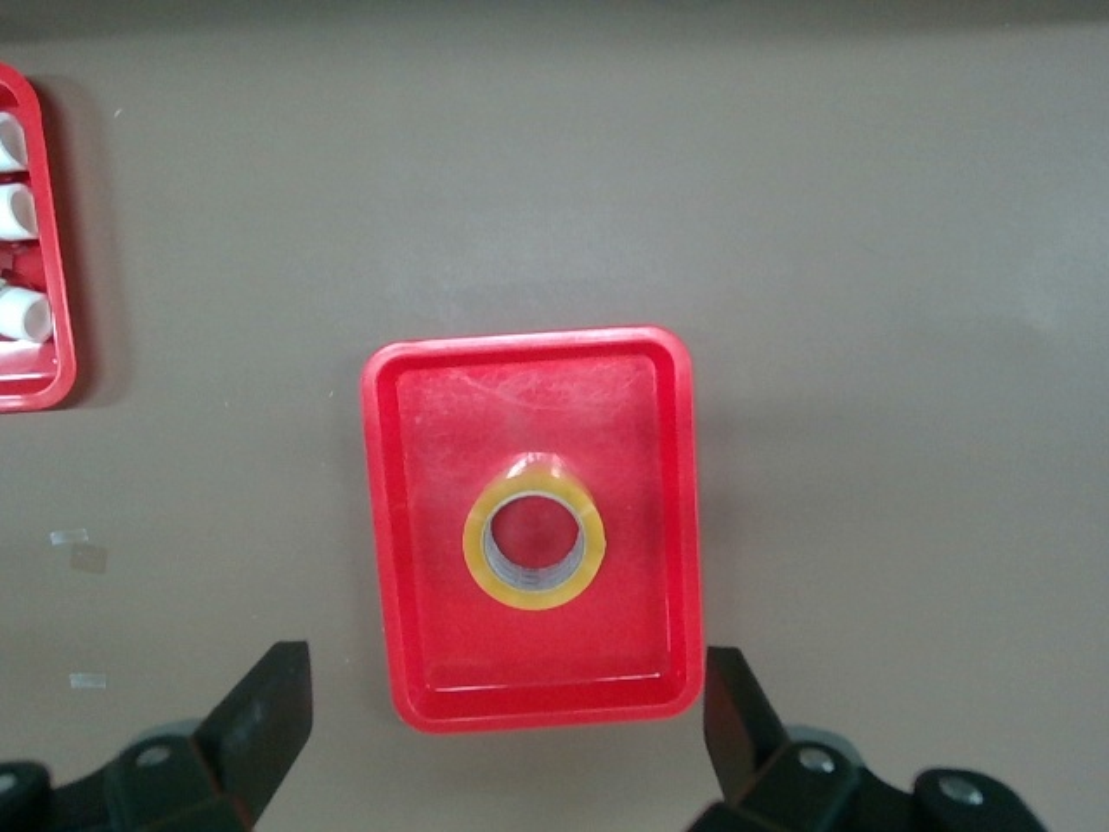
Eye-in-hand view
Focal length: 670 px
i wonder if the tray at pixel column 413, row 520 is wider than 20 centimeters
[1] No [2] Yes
[2]
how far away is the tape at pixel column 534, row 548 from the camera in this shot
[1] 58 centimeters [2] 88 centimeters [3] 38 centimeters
[1]
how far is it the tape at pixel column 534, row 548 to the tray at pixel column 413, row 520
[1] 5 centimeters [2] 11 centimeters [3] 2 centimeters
[2]
